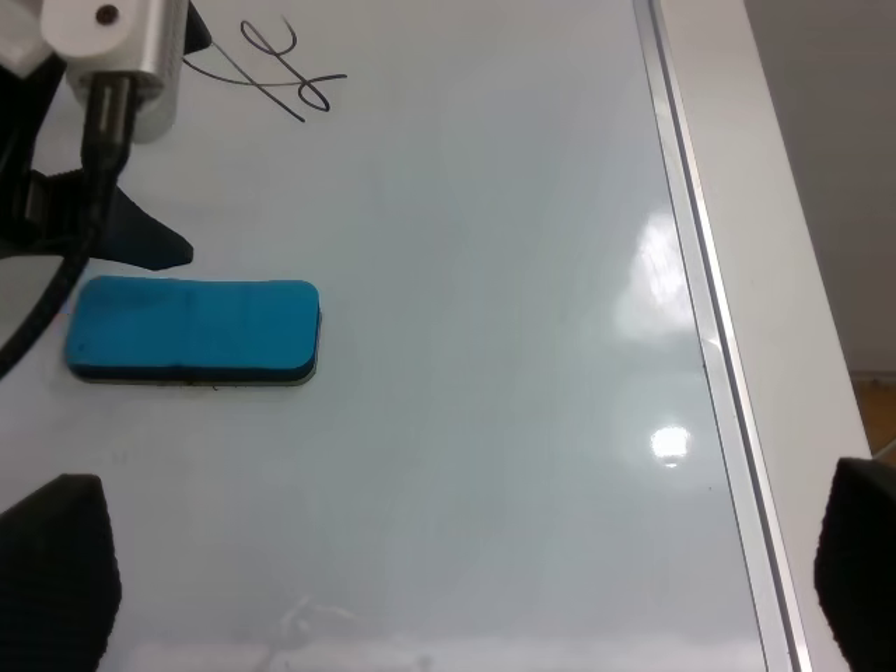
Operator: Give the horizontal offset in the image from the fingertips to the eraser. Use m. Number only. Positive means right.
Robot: -0.12
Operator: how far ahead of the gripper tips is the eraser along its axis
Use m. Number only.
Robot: 0.25
